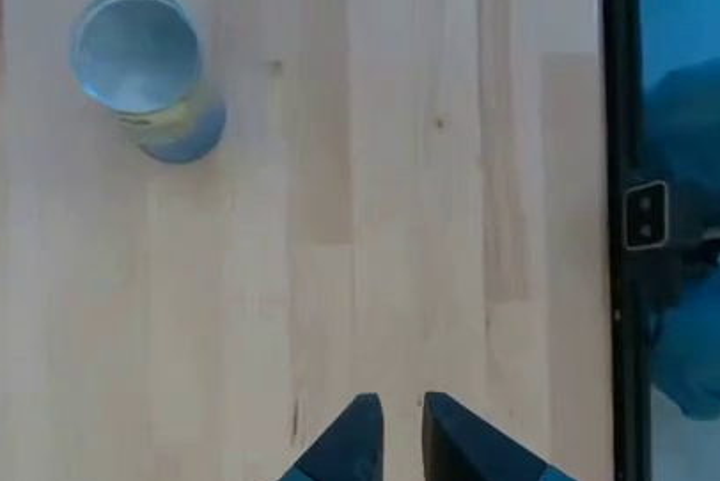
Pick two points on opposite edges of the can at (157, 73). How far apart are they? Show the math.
True size ≈ 5.8 cm
Opposite edges: (100, 102), (200, 52)
Size in the image = √((200 − 100)² + (102 − 52)²) = 112 px
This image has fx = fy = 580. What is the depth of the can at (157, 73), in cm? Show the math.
Depth = focal length × true size / size in the image = 580 × 5.8 / 112 = 30.0 cm
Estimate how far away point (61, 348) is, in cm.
38.9
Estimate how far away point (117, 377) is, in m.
0.392
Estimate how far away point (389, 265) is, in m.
0.408
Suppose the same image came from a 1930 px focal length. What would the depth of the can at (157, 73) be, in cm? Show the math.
Depth = focal length × true size / size in the image = 1930 × 5.8 / 112 = 99.9 cm
